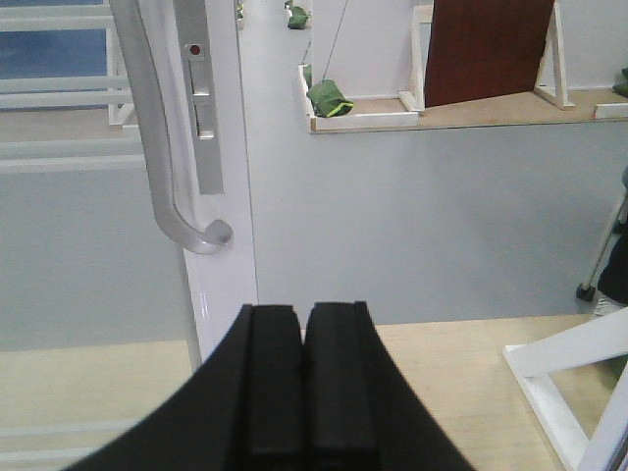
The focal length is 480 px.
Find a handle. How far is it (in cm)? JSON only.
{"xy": [203, 242], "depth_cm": 47.8}
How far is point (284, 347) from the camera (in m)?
0.096
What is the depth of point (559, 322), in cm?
141.6
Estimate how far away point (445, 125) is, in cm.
272.6
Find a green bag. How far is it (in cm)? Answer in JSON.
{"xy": [330, 103], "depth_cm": 264.6}
